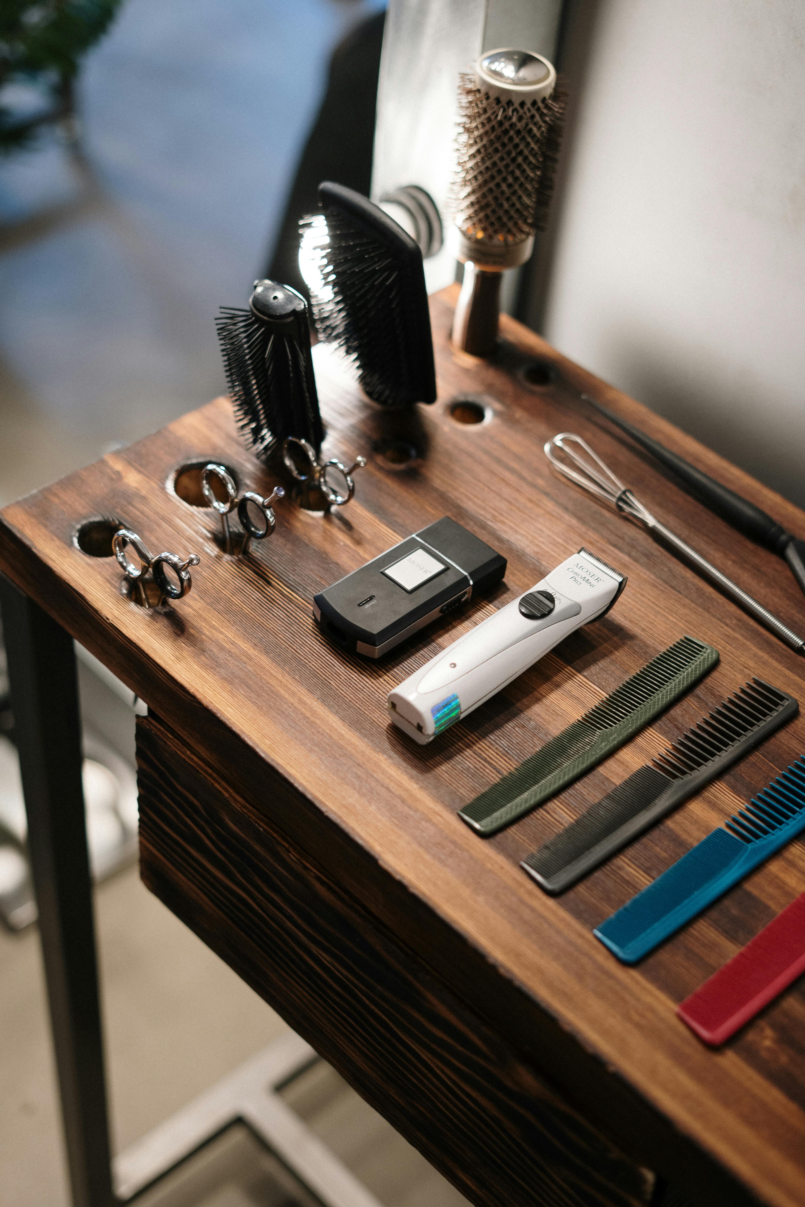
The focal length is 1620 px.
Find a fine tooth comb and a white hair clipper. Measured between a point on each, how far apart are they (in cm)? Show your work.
Fine tooth comb: at (591, 736), depth ~ 84.5 cm
White hair clipper: at (503, 646), depth ~ 85.2 cm
Offset across the image ~ 6.5 cm
Depth offset = 85.2 - 84.5 = 0.7 cm
Total distance = sqrt(offset across the image**2 + depth offset**2) = sqrt(6.5**2 + 0.7**2) = 6.5 cm
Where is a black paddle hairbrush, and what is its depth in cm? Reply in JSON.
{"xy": [369, 295], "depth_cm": 93.3}
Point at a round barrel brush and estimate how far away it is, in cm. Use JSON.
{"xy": [501, 180], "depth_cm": 94.9}
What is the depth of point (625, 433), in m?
1.009
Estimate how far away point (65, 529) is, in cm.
90.9
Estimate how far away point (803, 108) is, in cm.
95.2
